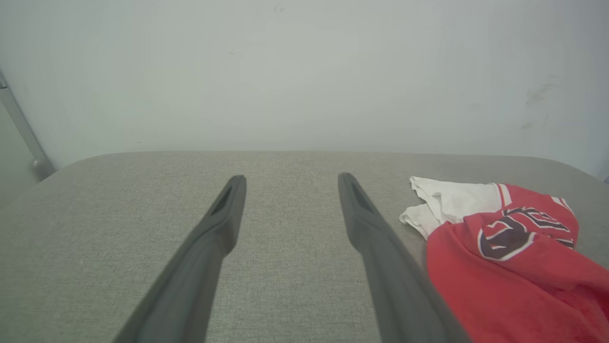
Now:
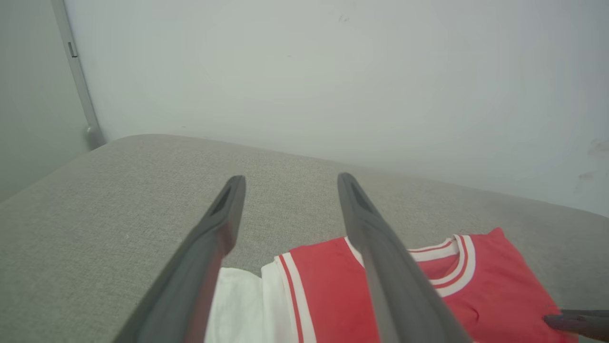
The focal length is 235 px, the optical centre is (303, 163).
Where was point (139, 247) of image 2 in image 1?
[94, 271]
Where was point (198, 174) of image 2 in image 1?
[151, 187]
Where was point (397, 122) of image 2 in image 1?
[350, 103]
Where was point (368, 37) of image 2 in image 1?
[305, 24]
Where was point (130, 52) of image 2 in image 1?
[63, 74]
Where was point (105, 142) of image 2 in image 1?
[55, 171]
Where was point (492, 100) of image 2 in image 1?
[432, 69]
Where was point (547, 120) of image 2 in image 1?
[486, 80]
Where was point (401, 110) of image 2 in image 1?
[351, 91]
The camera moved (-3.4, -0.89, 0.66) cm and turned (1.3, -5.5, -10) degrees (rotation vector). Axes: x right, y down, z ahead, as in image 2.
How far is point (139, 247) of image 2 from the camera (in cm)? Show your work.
In image 1: (94, 271)
Lens distortion: too large to triangulate
Estimated depth ≈ 23.3 cm
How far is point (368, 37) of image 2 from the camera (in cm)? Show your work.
In image 1: (305, 24)
Lens distortion: small
Without the rotation = (305, 24) rotated by (-1.3, 5.5, 10) degrees = (351, 34)
Shift in x = 351 − 368 = -17 px
Pixels from centre = 351 − 303 = 48 px
Depth = (focal length × move right − pixels from centre × move ahead) / shift = (235 × (-3.4) − 48 × 0.66) / (-17) = (-799 − 31.68) / (-17) = -830.68 / (-17) = 48.9 cm
